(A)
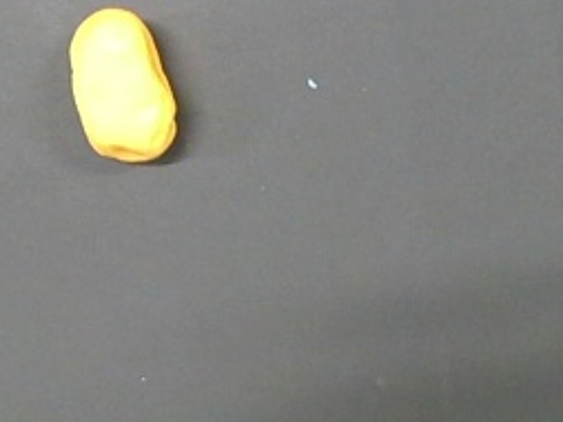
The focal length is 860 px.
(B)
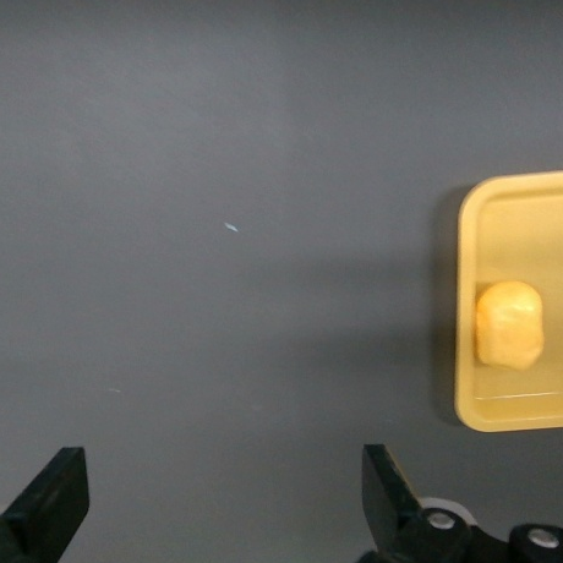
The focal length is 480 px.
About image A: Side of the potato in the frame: left.
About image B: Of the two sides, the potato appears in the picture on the right.
